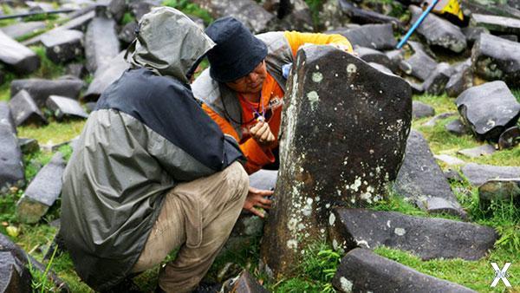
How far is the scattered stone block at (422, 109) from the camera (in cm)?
889.1
